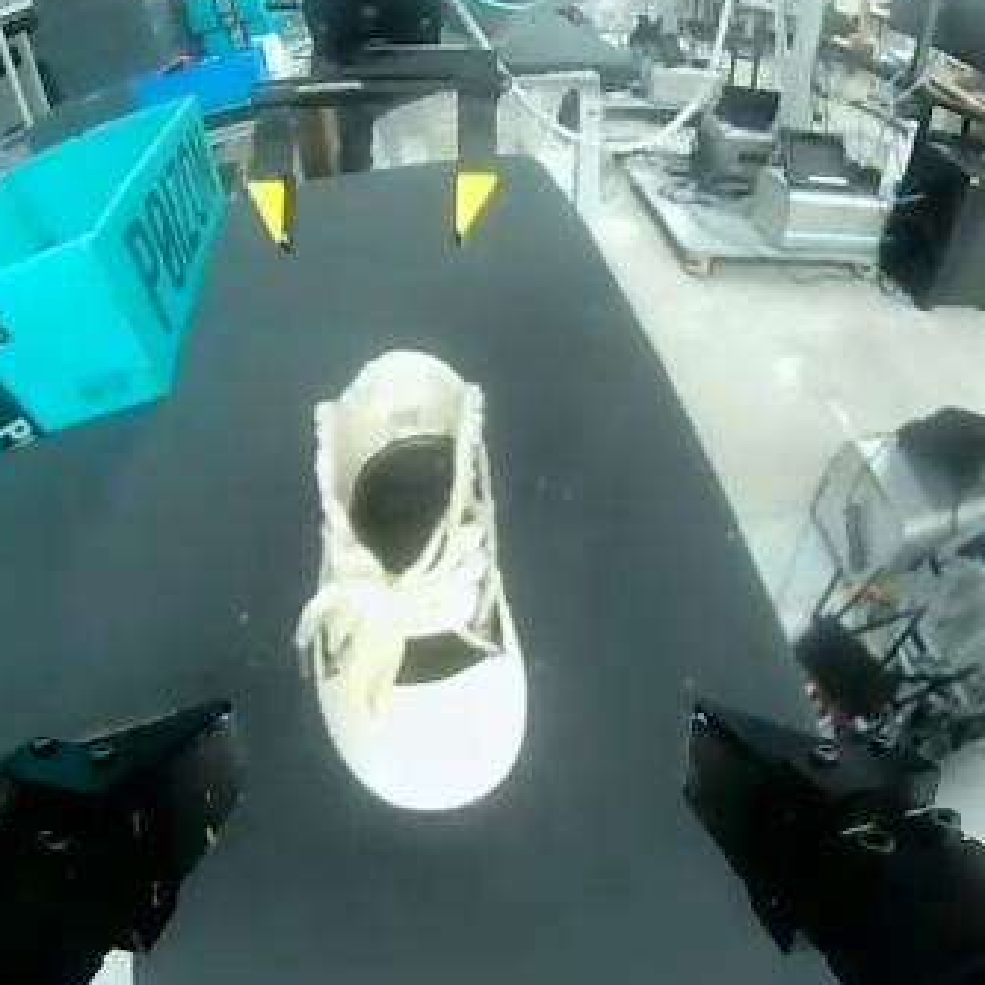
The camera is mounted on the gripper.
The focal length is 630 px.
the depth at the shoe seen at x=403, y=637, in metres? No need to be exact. 0.25 m
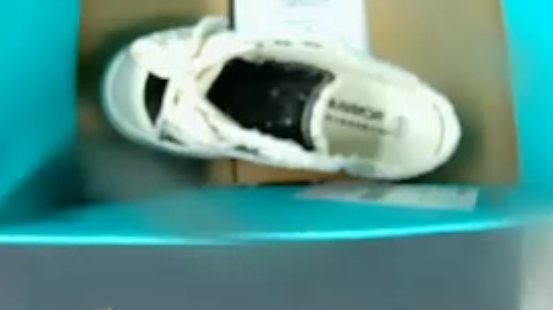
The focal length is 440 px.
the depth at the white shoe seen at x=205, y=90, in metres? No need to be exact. 0.27 m
